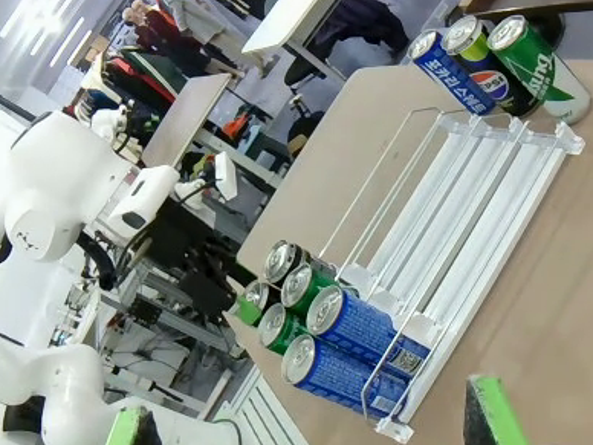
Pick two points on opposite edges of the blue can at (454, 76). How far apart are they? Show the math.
True span ≈ 14.1 cm
Edge pixels: (416, 38), (491, 113)
Span in pixels = √((491 - 416)² + (113 - 38)²) = 106 px
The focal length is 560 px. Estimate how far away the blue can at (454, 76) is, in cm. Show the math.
Distance from the camera = focal length · true span / span in pixels = 560 · 14.1 / 106 = 74.5 cm
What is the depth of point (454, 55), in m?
0.627
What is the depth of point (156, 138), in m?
3.142
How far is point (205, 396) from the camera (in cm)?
307.4
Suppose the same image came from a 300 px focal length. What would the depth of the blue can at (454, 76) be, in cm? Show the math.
Distance from the camera = focal length · true span / span in pixels = 300 · 14.1 / 106 = 39.9 cm
